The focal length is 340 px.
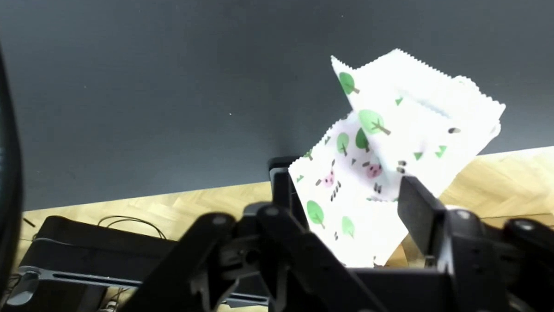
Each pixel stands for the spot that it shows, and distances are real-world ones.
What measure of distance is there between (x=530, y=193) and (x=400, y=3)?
5.910 ft

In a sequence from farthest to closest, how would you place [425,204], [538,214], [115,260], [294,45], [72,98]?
[538,214], [72,98], [294,45], [115,260], [425,204]

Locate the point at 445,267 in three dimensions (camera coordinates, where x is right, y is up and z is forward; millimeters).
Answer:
(49, -33, 98)

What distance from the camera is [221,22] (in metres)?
0.349

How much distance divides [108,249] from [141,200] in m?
1.484

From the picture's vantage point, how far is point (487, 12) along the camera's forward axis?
1.120ft

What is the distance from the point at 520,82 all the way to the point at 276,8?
301 mm

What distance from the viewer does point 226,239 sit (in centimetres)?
10.9

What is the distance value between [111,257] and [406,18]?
1.236ft

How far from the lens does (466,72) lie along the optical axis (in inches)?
15.25

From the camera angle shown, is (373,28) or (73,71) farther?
(73,71)

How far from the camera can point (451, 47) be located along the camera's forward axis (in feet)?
1.203

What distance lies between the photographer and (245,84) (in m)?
0.398

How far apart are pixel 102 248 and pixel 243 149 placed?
0.207m

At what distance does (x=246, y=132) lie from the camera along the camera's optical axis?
1.464ft

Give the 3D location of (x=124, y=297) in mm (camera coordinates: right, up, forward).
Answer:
(-1028, -952, 2316)

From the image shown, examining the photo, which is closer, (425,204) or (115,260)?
(425,204)

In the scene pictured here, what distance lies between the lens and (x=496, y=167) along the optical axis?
155.9 cm

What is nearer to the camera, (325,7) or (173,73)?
(325,7)

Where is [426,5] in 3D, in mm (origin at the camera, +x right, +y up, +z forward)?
(150, 151, 337)

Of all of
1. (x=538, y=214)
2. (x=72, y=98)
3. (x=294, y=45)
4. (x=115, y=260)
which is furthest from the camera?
(x=538, y=214)

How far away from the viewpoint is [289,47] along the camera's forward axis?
36.6 centimetres

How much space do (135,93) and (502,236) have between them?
39.3 cm
